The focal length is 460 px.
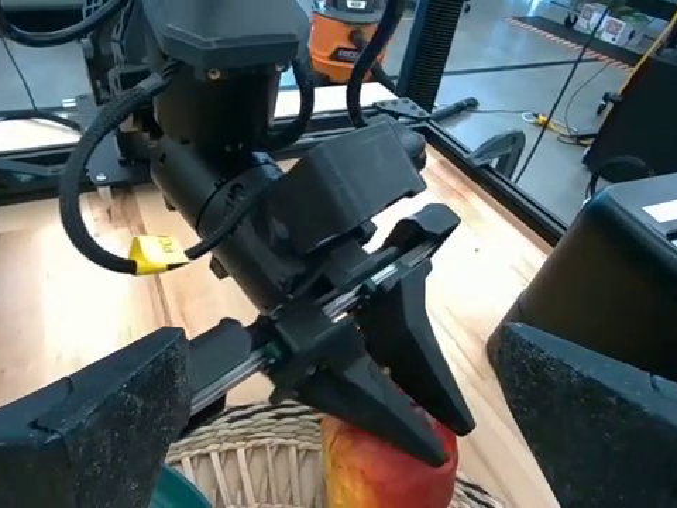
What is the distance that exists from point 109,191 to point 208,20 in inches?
13.39

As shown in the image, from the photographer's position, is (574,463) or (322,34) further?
(322,34)

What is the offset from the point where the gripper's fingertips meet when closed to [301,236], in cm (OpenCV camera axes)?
(-1.8, -2.7, 7.7)

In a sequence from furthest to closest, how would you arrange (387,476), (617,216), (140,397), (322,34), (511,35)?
1. (511,35)
2. (322,34)
3. (617,216)
4. (387,476)
5. (140,397)

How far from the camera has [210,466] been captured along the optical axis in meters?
0.271

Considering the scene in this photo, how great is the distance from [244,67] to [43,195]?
1.226 feet

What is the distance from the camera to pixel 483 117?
8.364 feet

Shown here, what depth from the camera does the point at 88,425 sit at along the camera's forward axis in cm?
6.2

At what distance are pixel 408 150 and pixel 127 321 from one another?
0.267 metres

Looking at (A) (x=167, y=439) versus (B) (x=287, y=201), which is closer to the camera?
(A) (x=167, y=439)

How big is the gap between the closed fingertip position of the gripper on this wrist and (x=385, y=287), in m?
0.109

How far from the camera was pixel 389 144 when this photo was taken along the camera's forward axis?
0.182 meters

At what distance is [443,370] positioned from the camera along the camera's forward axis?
0.213m

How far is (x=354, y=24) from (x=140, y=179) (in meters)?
2.293

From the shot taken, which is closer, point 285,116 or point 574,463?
point 574,463

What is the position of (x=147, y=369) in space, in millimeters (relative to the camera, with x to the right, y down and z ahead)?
(-35, 21, 80)

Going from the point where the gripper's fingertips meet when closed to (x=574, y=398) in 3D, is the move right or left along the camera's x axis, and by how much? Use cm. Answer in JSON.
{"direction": "right", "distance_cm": 3.8}

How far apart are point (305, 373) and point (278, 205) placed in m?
0.071

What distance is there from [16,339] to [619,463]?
37.7cm

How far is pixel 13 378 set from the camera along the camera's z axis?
29.7 centimetres

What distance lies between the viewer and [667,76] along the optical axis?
6.051ft

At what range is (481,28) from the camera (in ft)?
12.334

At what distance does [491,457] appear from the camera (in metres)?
0.307

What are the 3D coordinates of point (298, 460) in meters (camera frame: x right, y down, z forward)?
(-0.026, 0.129, 0.283)

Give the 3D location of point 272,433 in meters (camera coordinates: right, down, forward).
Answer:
(-0.042, 0.115, 0.288)

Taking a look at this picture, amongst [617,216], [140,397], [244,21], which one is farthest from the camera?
[617,216]

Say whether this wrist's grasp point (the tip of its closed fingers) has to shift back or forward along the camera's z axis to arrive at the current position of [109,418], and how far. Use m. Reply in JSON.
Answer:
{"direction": "back", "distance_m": 0.042}
